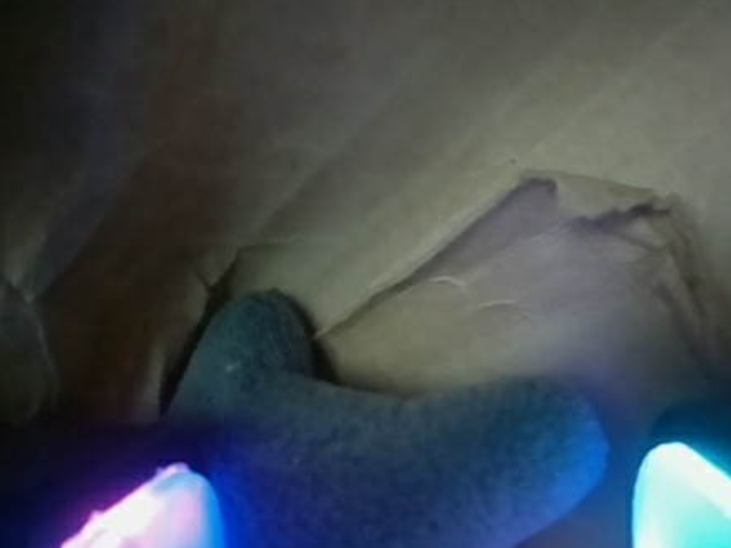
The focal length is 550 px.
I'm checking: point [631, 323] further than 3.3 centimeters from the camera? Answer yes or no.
Yes.
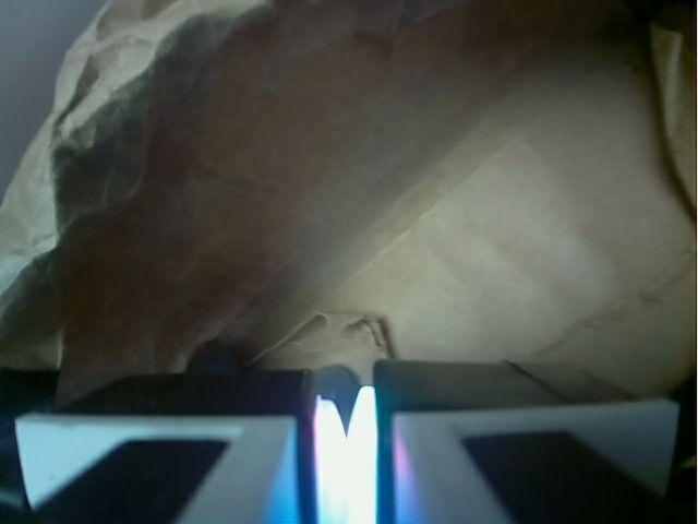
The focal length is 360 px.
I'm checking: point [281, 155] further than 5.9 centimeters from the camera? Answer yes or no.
Yes.
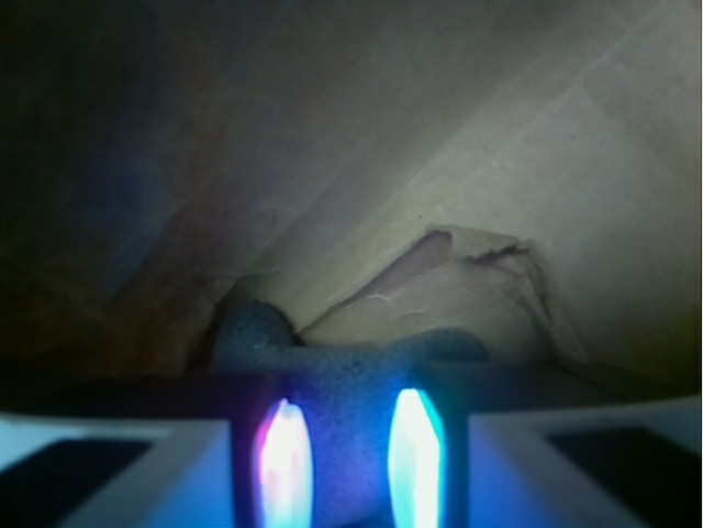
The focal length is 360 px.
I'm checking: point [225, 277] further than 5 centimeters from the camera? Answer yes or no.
Yes.
